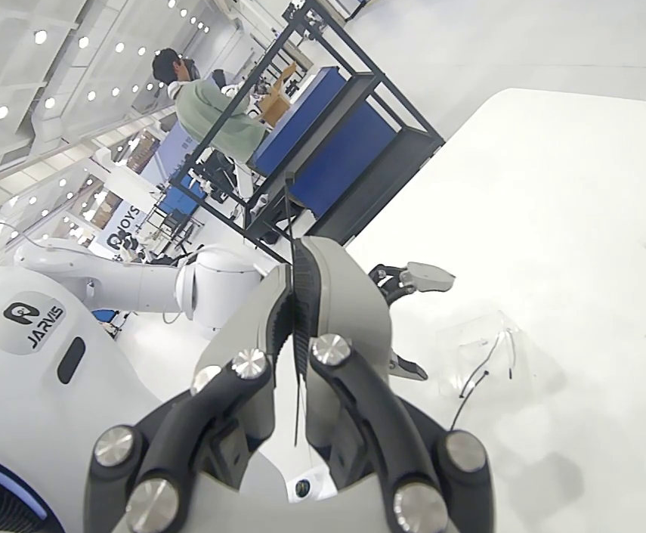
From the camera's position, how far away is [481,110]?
2.630 ft

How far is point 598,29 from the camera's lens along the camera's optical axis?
1.73 meters

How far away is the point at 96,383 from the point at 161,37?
6.99 metres

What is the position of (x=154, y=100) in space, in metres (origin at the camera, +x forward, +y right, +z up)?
(5.743, -2.752, 2.806)

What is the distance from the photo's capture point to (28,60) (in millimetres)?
3803

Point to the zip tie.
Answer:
[291,214]

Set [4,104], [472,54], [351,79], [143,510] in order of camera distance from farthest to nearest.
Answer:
[4,104] → [472,54] → [351,79] → [143,510]

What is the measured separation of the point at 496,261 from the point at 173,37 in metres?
7.04

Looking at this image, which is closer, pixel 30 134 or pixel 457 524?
pixel 457 524

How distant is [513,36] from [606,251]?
7.996ft

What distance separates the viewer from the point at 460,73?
2.49 meters

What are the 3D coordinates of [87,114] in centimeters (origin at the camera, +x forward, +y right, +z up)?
(543.6, -379.6, 251.3)

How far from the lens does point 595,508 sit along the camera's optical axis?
32.1cm

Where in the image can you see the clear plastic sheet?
[478, 326]

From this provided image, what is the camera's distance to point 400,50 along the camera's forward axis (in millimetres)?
3651

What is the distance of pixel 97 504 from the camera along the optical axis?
6.0 centimetres

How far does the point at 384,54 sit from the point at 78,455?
14.884 feet

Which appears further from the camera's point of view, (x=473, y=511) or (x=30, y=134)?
(x=30, y=134)

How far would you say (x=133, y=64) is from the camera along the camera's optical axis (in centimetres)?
557.7
